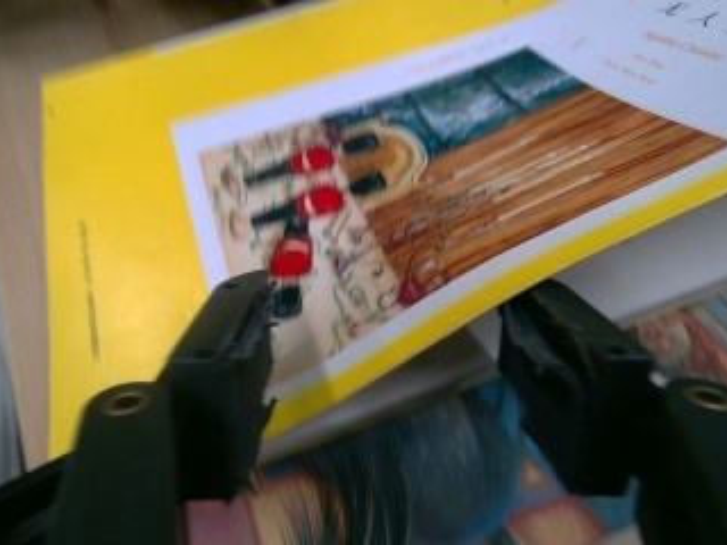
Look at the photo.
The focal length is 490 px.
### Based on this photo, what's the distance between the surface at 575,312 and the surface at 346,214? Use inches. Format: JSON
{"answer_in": 2.7}

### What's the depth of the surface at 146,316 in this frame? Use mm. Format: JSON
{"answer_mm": 120}

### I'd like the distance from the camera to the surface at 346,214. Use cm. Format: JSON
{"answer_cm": 13.4}

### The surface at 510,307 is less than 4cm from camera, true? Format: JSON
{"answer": false}

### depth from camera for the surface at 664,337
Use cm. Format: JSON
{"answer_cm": 12.9}

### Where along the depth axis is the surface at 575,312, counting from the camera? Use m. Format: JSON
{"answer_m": 0.082}

